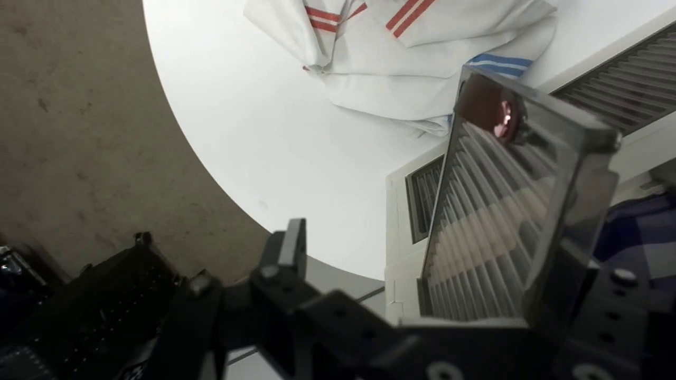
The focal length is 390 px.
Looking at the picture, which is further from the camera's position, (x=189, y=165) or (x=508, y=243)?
(x=189, y=165)

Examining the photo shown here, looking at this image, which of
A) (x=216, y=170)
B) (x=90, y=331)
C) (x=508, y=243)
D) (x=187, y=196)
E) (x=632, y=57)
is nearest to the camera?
(x=508, y=243)

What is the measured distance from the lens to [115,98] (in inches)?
57.39

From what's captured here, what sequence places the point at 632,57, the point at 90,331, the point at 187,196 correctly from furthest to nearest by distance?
the point at 187,196
the point at 90,331
the point at 632,57

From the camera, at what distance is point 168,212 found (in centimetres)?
163.9

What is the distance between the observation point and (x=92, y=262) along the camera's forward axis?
5.895 feet

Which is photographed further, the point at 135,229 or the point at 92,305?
the point at 135,229

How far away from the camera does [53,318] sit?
126.4 cm

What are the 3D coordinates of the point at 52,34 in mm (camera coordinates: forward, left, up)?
(1395, 1025, 561)

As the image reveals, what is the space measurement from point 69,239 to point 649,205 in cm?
207.6

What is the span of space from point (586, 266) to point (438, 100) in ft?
1.44

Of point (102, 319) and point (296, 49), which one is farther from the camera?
point (102, 319)

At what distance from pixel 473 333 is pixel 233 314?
64 mm

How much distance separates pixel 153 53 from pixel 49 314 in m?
1.16

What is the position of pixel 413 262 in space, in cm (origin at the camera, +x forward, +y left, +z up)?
(39.3, -7.7, -7.3)

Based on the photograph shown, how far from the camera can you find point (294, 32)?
1.761 feet

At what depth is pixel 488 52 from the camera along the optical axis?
517mm

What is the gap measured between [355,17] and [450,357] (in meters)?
0.55

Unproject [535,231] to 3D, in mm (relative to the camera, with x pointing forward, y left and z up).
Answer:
(146, -74, -16)

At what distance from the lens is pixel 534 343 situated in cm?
9.1

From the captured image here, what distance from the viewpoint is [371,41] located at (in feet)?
1.79

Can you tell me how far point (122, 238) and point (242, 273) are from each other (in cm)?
55.5

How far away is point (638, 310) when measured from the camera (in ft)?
0.32
